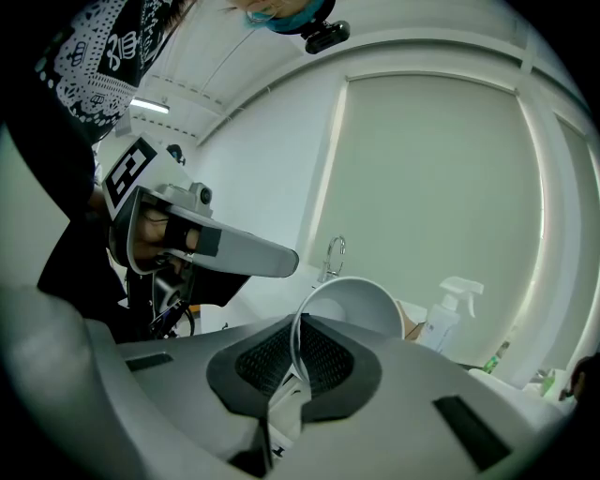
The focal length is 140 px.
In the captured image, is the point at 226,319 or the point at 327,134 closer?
the point at 226,319

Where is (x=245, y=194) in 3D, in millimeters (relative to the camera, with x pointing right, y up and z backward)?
(-567, 491, -1314)

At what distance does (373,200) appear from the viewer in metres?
0.75

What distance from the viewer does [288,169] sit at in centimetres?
98.7

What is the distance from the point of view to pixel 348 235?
835 mm

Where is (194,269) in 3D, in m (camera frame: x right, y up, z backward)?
(-0.112, -0.028, -0.125)

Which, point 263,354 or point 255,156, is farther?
point 255,156

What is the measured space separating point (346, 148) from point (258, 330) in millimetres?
1118

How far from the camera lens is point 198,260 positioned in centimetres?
8.1

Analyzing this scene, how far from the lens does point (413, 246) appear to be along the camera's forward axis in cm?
61.2

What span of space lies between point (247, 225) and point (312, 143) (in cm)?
87.4

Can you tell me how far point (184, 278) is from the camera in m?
0.13

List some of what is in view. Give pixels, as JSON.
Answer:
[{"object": "cup", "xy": [355, 303]}]

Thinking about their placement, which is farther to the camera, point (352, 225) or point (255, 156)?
point (255, 156)

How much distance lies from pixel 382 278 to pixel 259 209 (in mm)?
1053

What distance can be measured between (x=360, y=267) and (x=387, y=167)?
627 mm

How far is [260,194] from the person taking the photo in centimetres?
116.7

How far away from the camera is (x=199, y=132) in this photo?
8.508 feet
